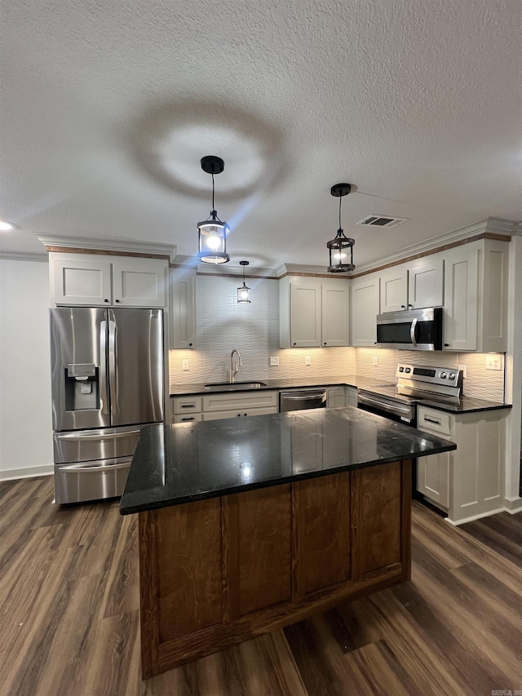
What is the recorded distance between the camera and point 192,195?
6.40 feet

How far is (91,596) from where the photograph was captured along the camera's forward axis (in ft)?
5.95

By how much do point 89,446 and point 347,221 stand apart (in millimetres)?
3019

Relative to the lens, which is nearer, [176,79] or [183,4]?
[183,4]

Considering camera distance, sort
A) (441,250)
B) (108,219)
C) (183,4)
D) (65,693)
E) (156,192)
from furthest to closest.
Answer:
(441,250), (108,219), (156,192), (65,693), (183,4)

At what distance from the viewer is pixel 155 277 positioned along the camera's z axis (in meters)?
3.07

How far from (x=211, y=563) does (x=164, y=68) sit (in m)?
1.97

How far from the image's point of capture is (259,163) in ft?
5.23

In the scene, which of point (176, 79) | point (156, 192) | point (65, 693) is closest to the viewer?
point (176, 79)

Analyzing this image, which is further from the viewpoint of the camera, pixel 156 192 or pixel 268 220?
pixel 268 220

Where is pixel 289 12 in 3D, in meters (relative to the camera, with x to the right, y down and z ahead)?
(0.08, -0.95, 0.87)

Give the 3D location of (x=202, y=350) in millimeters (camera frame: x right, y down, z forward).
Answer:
(-754, 32, 3945)

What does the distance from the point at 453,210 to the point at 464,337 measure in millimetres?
1055

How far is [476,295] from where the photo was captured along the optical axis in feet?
8.31

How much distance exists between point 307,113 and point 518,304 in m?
2.43

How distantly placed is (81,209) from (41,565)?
97.5 inches

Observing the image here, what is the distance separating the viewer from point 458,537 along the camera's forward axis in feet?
7.58

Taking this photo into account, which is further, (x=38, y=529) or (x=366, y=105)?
(x=38, y=529)

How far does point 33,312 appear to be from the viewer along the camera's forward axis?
3393 mm

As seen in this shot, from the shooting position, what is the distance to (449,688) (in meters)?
1.30

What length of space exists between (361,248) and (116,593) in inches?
135

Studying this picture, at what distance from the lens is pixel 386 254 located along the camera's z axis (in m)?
3.39

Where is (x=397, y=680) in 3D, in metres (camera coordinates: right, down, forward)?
(0.60, 1.45, 1.33)
